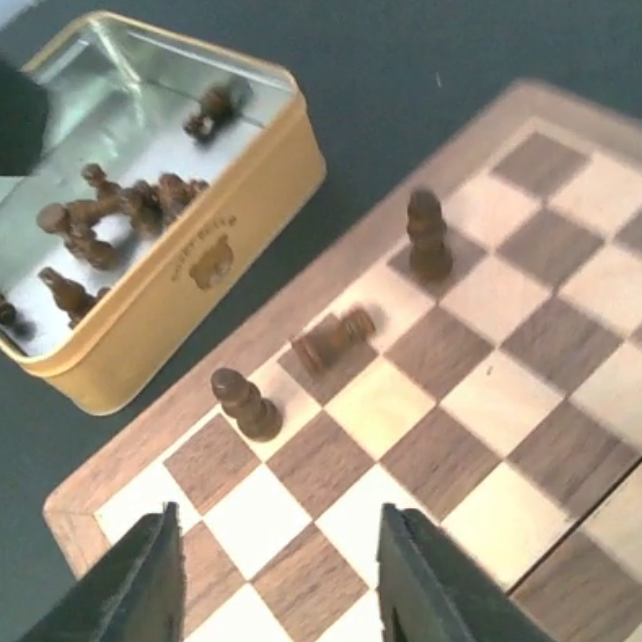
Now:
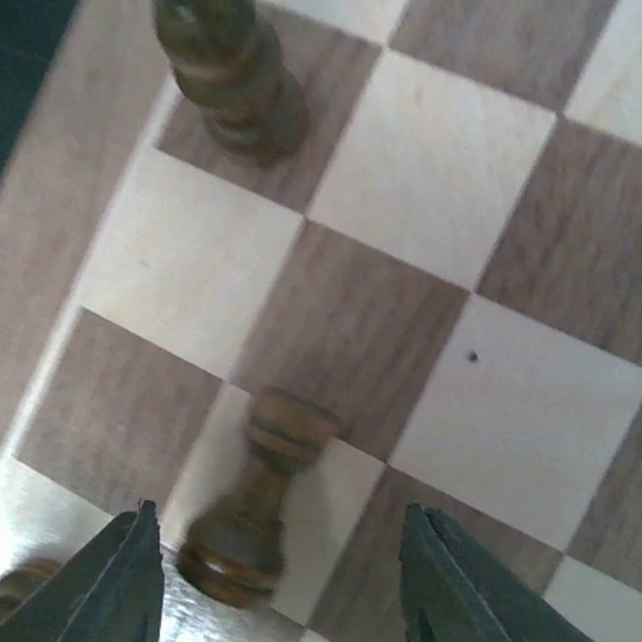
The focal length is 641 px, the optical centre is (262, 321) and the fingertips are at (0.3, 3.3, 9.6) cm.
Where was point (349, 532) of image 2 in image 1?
[411, 427]
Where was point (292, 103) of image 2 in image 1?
[446, 256]
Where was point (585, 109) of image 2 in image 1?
[565, 293]
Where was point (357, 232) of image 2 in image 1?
[456, 313]
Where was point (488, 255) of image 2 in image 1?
[508, 334]
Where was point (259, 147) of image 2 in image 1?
[427, 269]
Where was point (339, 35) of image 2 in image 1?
[474, 243]
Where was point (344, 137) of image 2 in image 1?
[464, 278]
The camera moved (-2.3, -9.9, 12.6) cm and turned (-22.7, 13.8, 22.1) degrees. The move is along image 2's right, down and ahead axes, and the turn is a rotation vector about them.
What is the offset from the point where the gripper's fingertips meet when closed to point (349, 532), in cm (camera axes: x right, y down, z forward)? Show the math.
Match in image 1: (411, 427)
Lens distortion: small
Corrected for the turn = (411, 427) rotated by (22.7, -13.8, -22.1) degrees = (237, 140)
Parallax in y = 140 − 532 = -392 px
Pixels from centre = 140 − 321 = -181 px
Depth = (focal length × move down − pixels from centre × move ahead) / parallax = (641 × (-9.9) − (-181) × 12.6) / (-392) = (-6345.9 − (-2280.6)) / (-392) = -4065.3 / (-392) = 10.4 cm
Right of the camera = (x − centre x) × depth / focal length = (349 − 262) × 10.4 / 641 = 1.4 cm
Down from the camera = (y − centre y) × depth / focal length = (532 − 321) × 10.4 / 641 = 3.4 cm
From the fingertips = (right, down, depth) − fingertips = (1.4, 3.4, 10.4) − (0.3, 3.3, 9.6) = (1.1, 0.1, 0.8) cm
Would closing now pinch that exact spot? maybe
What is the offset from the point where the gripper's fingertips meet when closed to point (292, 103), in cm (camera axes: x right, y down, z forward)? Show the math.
Match in image 1: (446, 256)
Lens distortion: small
Corrected for the turn = (446, 256) rotated by (22.7, -13.8, -22.1) degrees = (209, -59)
Parallax in y = -59 − 103 = -162 px
Pixels from centre = -59 − 321 = -380 px
Depth = (focal length × move down − pixels from centre × move ahead) / parallax = (641 × (-9.9) − (-380) × 12.6) / (-162) = (-6345.9 − (-4788)) / (-162) = -1557.9 / (-162) = 9.6 cm
Right of the camera = (x − centre x) × depth / focal length = (292 − 262) × 9.6 / 641 = 0.4 cm
Down from the camera = (y − centre y) × depth / focal length = (103 − 321) × 9.6 / 641 = -3.3 cm
From the fingertips = (right, down, depth) − fingertips = (0.4, -3.3, 9.6) − (0.3, 3.3, 9.6) = (0.1, -6.6, 0.0) cm
Would closing now pinch that exact spot? no
